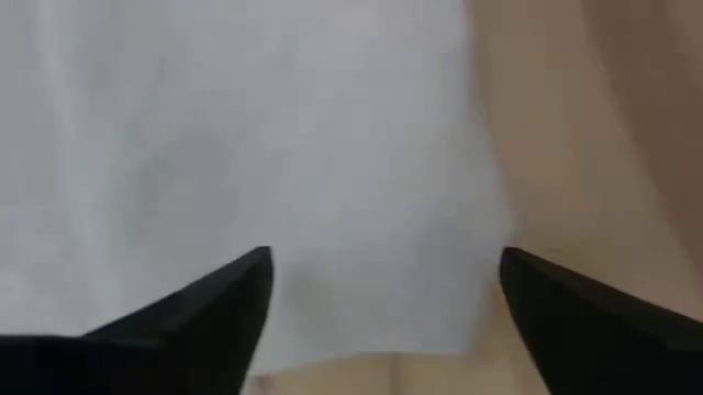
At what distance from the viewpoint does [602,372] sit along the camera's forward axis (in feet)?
0.233

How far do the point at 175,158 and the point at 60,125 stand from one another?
10.0 cm

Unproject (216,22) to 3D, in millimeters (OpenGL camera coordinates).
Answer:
(-77, 99, -199)

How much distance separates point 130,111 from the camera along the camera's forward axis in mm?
213

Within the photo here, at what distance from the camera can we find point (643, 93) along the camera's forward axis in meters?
0.135

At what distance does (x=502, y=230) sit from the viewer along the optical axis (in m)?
0.145

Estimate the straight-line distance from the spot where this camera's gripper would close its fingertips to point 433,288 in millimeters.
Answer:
51

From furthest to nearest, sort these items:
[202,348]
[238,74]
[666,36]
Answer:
1. [238,74]
2. [666,36]
3. [202,348]

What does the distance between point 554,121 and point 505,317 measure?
0.266 feet

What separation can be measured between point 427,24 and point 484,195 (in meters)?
0.082

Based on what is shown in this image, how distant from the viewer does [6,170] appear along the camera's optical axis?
24.3 centimetres

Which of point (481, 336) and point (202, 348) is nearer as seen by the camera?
point (202, 348)

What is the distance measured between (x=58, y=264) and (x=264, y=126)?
161 millimetres

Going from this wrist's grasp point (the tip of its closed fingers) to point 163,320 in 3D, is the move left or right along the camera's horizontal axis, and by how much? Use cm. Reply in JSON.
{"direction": "left", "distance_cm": 4.4}

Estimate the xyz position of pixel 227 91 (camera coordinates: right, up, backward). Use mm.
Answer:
(-68, 58, -192)

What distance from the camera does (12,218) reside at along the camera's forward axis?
0.236 m

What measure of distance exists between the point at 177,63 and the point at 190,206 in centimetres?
8.5

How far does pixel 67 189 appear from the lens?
22.2 centimetres

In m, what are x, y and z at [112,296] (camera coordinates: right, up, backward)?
(-0.138, -0.056, -0.202)

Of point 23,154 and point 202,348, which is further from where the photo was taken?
point 23,154

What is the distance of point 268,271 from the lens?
0.361ft

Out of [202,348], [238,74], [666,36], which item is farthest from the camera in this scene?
[238,74]

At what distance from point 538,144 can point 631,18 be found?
0.059m

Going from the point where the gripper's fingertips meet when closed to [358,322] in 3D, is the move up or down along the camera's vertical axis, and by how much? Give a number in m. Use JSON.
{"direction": "down", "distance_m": 0.036}

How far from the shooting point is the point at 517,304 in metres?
0.101

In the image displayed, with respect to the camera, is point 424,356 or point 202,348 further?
point 424,356

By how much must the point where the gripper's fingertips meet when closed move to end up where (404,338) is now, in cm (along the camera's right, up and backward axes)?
(1.1, -4.1, -4.3)
